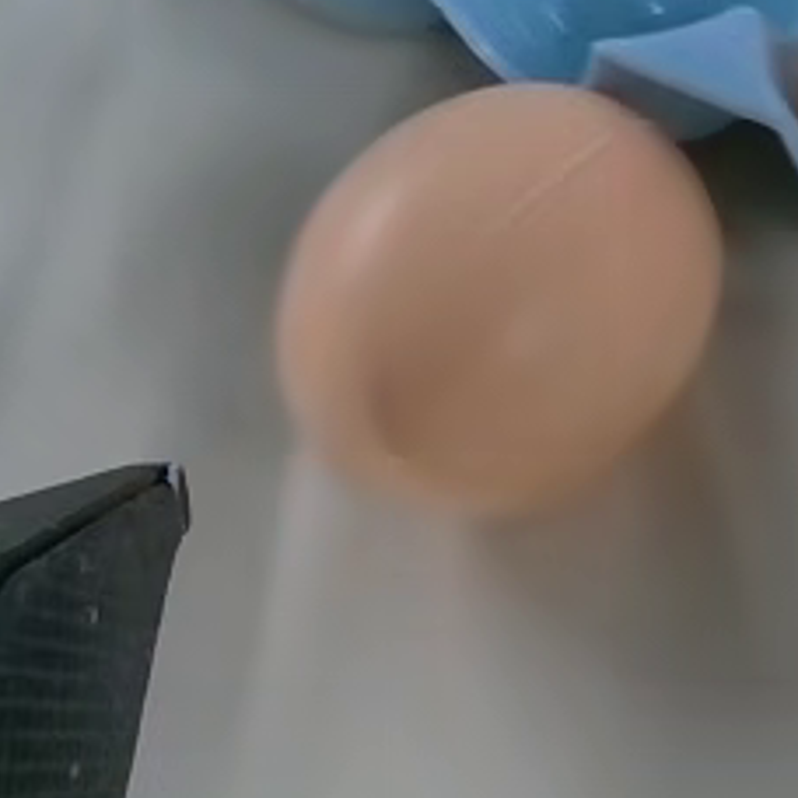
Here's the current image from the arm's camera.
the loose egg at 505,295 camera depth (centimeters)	14
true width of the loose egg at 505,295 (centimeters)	5
